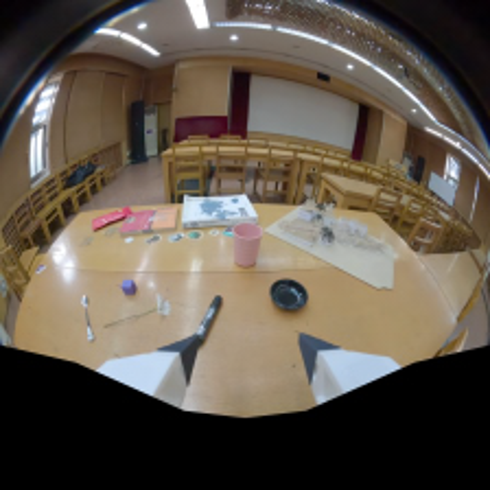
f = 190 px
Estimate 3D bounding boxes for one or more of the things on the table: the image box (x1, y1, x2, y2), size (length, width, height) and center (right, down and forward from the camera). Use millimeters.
purple cube: [122, 280, 136, 295]; [36, 25, 25]; [-297, 112, 417] mm
black bowl: [269, 280, 308, 311]; [88, 82, 23]; [106, 127, 450] mm

